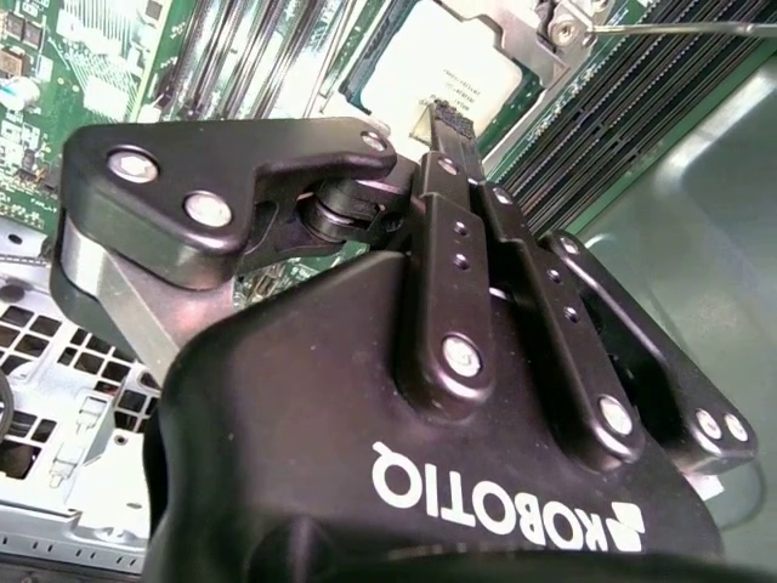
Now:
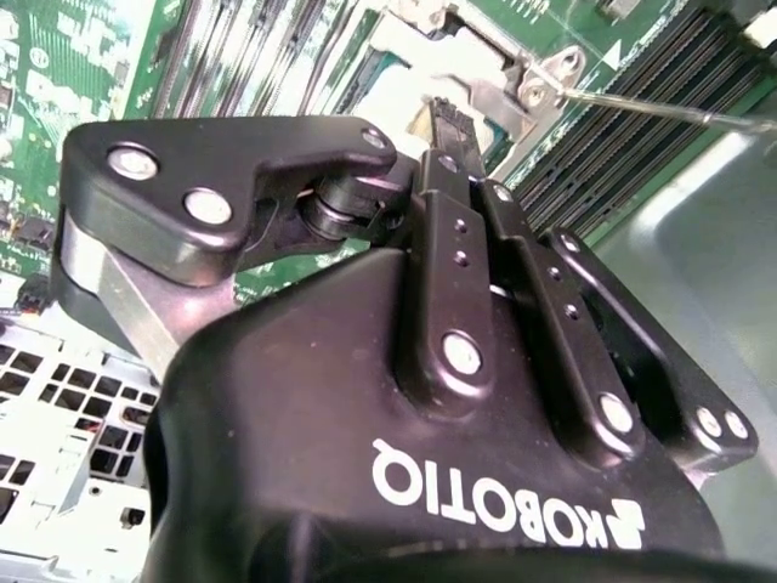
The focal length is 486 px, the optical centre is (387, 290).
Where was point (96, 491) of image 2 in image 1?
[122, 440]
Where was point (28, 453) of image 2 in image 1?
[49, 413]
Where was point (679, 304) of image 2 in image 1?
[709, 243]
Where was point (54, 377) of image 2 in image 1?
[72, 341]
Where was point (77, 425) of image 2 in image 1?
[96, 388]
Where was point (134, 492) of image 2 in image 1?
hidden
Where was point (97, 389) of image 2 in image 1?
[115, 354]
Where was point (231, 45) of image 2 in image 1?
out of view
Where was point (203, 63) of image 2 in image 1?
out of view
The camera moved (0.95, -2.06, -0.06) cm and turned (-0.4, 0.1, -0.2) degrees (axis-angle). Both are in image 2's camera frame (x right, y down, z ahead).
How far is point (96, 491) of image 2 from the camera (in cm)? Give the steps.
In image 1: (122, 440)
Lens distortion: small
Corrected for the turn = (122, 440) rotated by (0.4, -0.1, 0.2) degrees = (121, 436)
Parallax in y = 436 - 491 = -55 px
Pixels from centre = 436 - 290 = 146 px
Depth = (focal length · move down - pixels from centre · move ahead) / parallax = (486 · (-2.06) - 146 · (-0.06)) / (-55) = (-1001.16 - (-8.76)) / (-55) = -992.4 / (-55) = 18.0 cm
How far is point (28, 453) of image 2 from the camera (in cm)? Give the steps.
In image 1: (49, 413)
Lens distortion: small
Corrected for the turn = (49, 413) rotated by (0.4, -0.1, 0.2) degrees = (48, 408)
Parallax in y = 408 - 453 = -45 px
Pixels from centre = 408 - 290 = 118 px
Depth = (focal length · move down - pixels from centre · move ahead) / parallax = (486 · (-2.06) - 118 · (-0.06)) / (-45) = (-1001.16 - (-7.08)) / (-45) = -994.08 / (-45) = 22.1 cm
